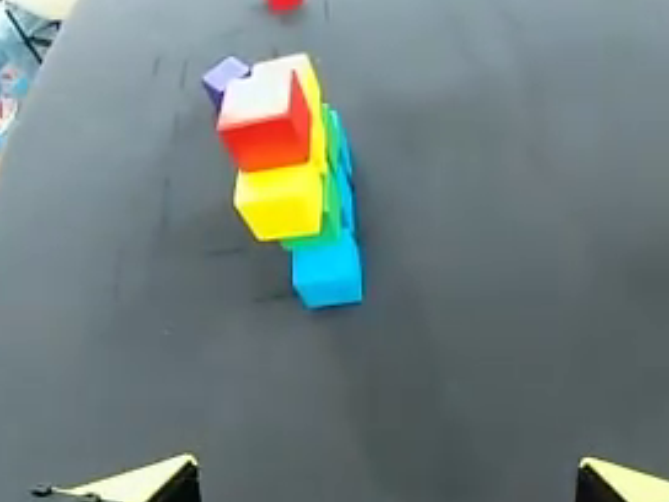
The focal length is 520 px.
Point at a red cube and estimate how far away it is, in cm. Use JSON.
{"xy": [266, 116], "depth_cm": 18.8}
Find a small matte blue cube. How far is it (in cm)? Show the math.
Pixel: (325, 271)
Edges: (292, 276), (361, 269)
Apparent size = √((361 - 292)² + (276 - 269)²) = 69 px
Real size ≈ 3.5 cm
Depth = focal length · real size / apparent size = 520 · 3.5 / 69 = 26.4 cm
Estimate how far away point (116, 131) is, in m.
0.381
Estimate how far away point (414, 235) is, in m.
0.293
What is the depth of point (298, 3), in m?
0.421
